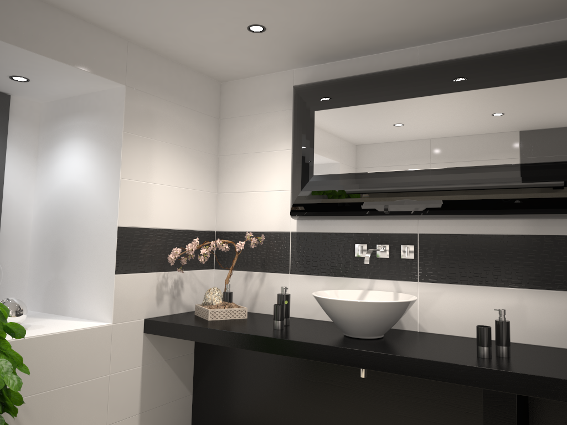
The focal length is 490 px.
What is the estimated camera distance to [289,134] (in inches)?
132

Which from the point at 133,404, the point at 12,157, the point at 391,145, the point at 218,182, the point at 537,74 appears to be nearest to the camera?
the point at 537,74

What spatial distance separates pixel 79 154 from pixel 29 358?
1.28 meters

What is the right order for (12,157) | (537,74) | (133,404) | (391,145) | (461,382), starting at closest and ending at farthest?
1. (461,382)
2. (537,74)
3. (391,145)
4. (133,404)
5. (12,157)

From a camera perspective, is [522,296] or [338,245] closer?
[522,296]

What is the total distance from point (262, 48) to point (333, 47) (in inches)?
17.2

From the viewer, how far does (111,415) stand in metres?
2.78

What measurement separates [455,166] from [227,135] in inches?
68.7

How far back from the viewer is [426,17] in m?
2.58

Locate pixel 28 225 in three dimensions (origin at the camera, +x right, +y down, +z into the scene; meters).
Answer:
(-1.70, 0.19, 3.27)

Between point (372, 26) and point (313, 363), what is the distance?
77.3 inches

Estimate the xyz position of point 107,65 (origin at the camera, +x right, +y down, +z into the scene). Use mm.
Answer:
(-1013, -754, 2827)

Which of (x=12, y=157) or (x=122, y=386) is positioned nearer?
(x=122, y=386)

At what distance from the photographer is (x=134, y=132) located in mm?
2980

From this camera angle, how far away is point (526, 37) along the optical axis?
2637 millimetres

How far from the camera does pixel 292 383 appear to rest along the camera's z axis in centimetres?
297

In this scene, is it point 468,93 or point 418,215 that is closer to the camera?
point 468,93

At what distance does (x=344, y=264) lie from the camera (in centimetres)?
306

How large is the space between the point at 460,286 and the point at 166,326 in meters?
1.70

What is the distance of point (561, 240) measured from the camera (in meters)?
2.47

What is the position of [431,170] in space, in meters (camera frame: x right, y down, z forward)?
(0.78, -0.14, 2.58)

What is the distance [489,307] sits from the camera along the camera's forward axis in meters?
2.61

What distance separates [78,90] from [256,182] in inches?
50.8
